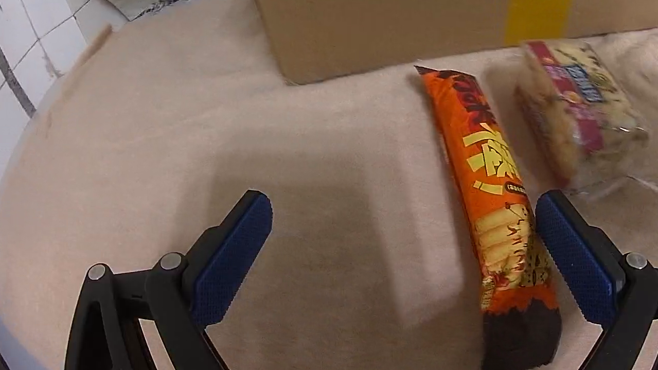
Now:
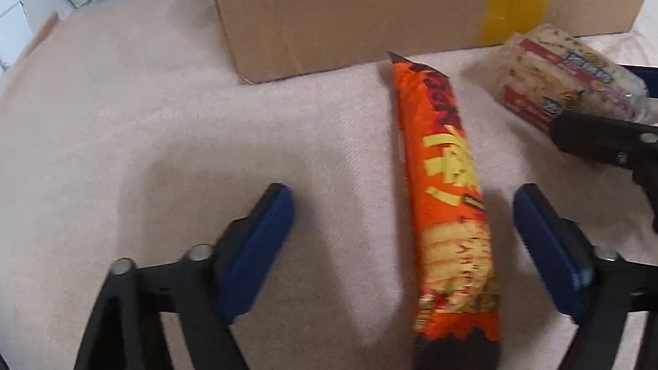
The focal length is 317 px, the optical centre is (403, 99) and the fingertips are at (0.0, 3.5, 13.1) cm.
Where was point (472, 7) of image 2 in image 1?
[493, 11]
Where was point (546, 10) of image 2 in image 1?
[568, 10]
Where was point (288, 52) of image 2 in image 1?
[327, 57]
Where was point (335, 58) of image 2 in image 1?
[370, 61]
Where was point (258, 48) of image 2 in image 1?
[300, 54]
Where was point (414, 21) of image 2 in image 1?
[439, 26]
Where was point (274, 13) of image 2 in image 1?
[312, 24]
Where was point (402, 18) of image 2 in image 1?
[427, 24]
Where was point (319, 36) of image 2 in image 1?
[354, 42]
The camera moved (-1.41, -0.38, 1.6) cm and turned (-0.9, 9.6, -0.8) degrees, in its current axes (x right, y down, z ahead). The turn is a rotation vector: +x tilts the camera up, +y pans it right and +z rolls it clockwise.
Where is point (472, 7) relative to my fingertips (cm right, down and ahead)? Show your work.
In image 1: (493, 11)
Lens distortion: too large to triangulate
Depth by eye ≈ 16.7 cm
Right of the camera ≈ 3.8 cm
Down from the camera ≈ -5.1 cm
From the fingertips = (right, down, depth) - fingertips = (3.8, -5.1, 16.7) - (0.0, 3.5, 13.1) = (3.8, -8.6, 3.6) cm
Is that point where the fingertips would close? no
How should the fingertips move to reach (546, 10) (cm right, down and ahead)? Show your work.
In image 1: (568, 10)
Lens distortion: too large to triangulate
Depth by eye ≈ 18.6 cm
Right of the camera ≈ 9.4 cm
Down from the camera ≈ -5.8 cm
From the fingertips = (right, down, depth) - fingertips = (9.4, -5.8, 18.6) - (0.0, 3.5, 13.1) = (9.4, -9.3, 5.5) cm
Is that point where the fingertips would close? no
